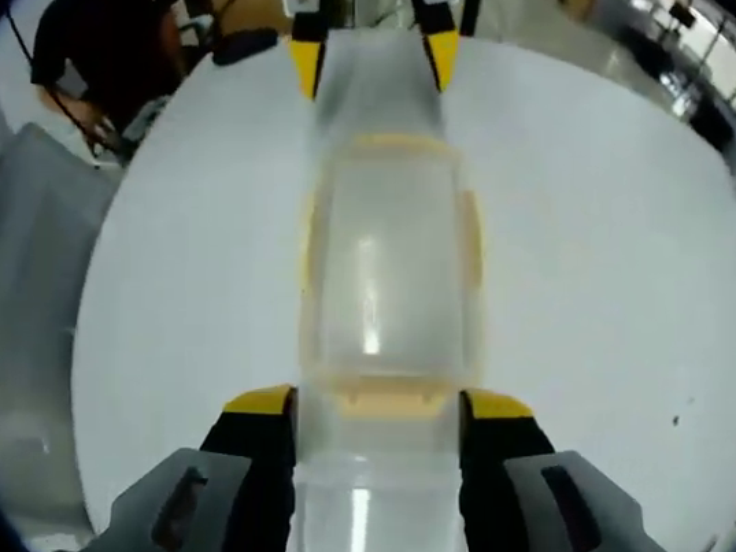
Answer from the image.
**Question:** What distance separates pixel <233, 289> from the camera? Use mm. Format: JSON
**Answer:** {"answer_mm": 186}

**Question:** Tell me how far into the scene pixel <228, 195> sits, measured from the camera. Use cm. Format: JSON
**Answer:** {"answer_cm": 21.2}

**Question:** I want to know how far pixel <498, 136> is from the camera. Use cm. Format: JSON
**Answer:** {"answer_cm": 22.3}

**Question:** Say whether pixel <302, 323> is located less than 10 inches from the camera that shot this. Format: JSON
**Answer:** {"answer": true}

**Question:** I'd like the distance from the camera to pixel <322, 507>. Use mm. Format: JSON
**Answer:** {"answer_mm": 139}

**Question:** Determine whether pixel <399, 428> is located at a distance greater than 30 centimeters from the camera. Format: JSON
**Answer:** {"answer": false}

